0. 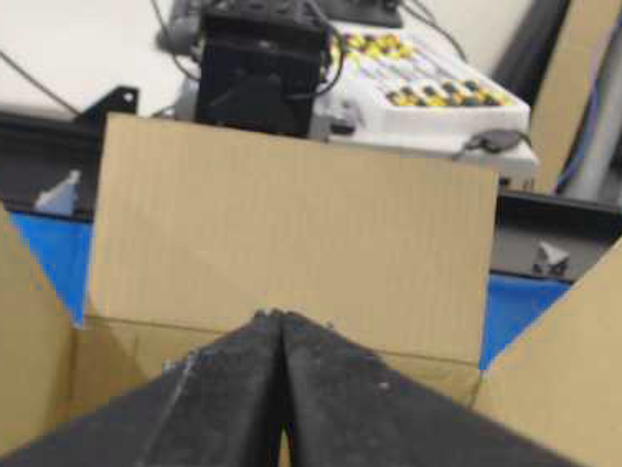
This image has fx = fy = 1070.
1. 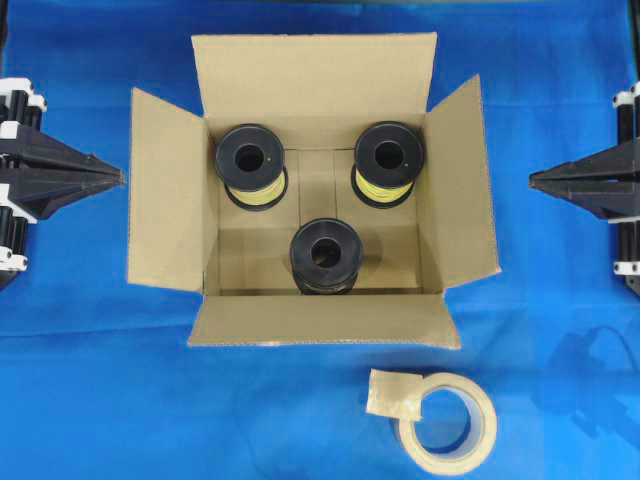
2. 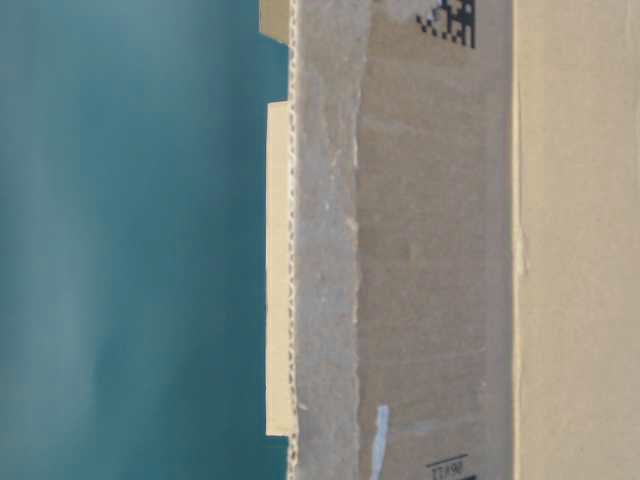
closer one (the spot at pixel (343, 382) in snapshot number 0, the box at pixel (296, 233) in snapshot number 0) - the spot at pixel (343, 382) in snapshot number 0
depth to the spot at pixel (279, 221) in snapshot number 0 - 39.1 cm
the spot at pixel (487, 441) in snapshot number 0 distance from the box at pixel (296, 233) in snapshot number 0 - 29.1 cm
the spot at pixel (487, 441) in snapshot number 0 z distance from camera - 10.3 cm
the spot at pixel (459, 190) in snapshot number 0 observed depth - 39.6 cm
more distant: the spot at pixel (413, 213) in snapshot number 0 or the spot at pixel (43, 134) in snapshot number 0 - the spot at pixel (43, 134) in snapshot number 0
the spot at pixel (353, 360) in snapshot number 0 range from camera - 13.2 cm
